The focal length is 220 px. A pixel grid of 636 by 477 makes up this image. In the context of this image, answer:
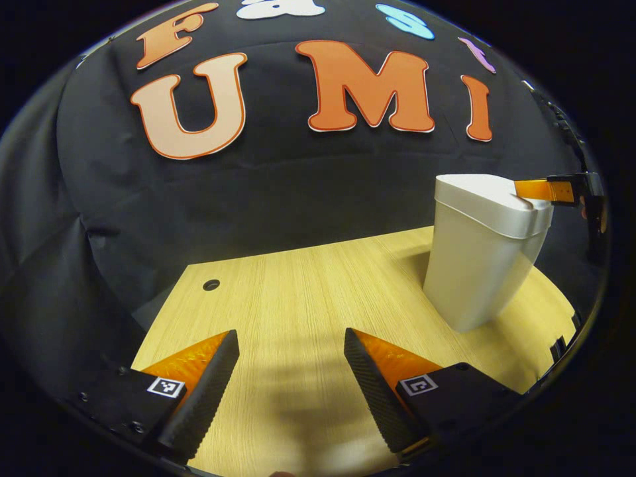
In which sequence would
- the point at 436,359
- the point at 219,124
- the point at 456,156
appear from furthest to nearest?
the point at 456,156 > the point at 219,124 > the point at 436,359

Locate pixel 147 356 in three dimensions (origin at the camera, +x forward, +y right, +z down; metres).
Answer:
(0.252, -0.329, 0.270)

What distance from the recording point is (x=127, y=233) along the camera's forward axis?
42.8 centimetres

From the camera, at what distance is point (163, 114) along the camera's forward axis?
0.985ft

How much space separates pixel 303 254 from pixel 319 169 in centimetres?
27.2

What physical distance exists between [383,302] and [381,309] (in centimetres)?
2.3

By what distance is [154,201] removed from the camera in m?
0.416

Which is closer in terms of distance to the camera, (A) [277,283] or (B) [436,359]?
(B) [436,359]

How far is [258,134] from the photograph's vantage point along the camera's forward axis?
40.4 centimetres

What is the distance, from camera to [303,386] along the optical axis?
0.794 feet

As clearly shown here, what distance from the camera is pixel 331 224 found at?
1.913 feet

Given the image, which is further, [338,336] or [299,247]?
[299,247]

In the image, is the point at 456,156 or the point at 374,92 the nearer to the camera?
the point at 374,92

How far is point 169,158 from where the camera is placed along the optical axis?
0.373 m

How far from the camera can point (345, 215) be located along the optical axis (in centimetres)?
57.6

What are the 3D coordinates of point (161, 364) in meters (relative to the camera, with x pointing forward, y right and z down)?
(0.074, -0.085, 0.082)

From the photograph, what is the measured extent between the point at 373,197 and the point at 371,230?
116 millimetres

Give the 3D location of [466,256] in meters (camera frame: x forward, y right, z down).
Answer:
(0.270, 0.234, 0.029)

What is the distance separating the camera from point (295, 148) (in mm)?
442

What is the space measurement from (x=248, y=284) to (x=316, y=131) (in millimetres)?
446

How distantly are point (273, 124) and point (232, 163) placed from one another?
5.45 inches

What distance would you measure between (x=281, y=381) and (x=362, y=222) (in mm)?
495

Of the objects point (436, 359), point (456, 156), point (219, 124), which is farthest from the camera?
point (456, 156)
